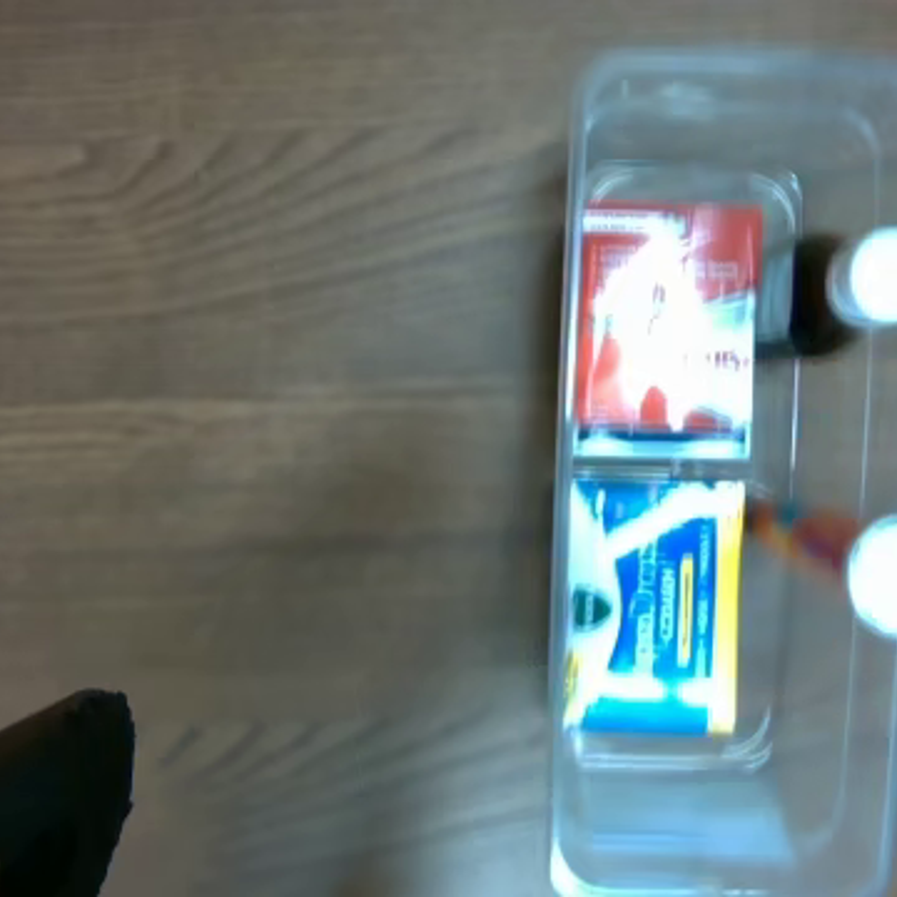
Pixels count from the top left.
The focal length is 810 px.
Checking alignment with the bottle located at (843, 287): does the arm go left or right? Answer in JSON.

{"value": "right"}

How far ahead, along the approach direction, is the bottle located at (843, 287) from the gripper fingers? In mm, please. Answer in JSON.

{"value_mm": 208}

